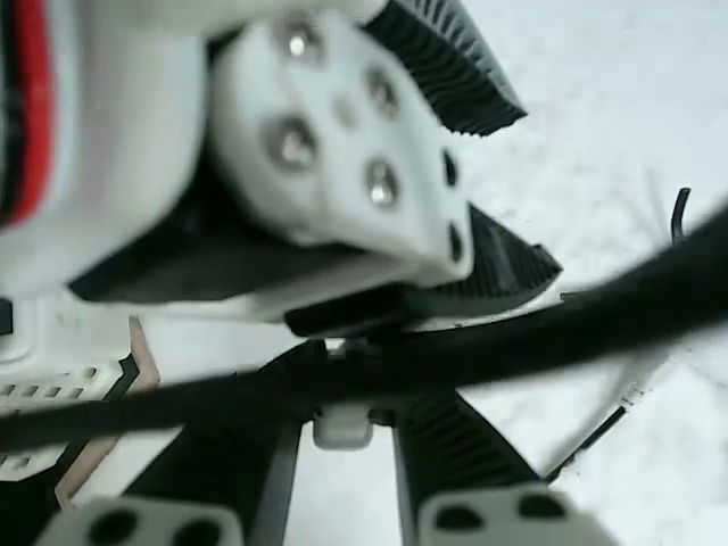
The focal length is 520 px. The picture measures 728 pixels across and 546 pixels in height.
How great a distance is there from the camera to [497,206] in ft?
0.858

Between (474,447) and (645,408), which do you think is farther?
(645,408)

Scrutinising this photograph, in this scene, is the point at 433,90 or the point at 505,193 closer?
the point at 433,90

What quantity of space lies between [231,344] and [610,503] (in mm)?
191

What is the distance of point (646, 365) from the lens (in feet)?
0.836

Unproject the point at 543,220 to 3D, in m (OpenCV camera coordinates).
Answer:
(0.094, -0.023, 0.263)

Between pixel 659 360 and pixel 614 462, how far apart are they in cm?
5.5

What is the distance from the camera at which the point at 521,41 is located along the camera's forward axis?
0.281 m

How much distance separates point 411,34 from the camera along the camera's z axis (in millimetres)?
96

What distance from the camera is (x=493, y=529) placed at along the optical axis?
0.071m

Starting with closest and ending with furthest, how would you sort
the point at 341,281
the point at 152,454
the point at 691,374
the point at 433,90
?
the point at 341,281 → the point at 433,90 → the point at 152,454 → the point at 691,374

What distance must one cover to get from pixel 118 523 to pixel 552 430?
0.219 m

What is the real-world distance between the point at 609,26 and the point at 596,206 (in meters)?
0.106

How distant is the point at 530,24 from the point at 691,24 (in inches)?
3.81

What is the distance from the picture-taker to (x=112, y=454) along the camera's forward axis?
0.224 metres

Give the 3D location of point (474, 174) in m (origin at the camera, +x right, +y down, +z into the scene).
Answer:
(0.060, -0.046, 0.263)

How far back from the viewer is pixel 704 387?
0.256 meters

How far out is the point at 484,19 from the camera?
281mm

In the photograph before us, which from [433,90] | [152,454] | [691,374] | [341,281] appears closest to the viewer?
[341,281]

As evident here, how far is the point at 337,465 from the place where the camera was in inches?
9.18

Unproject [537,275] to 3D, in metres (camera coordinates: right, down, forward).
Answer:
(0.039, 0.002, 0.111)

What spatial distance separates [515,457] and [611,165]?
23.0cm

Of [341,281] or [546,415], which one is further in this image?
[546,415]
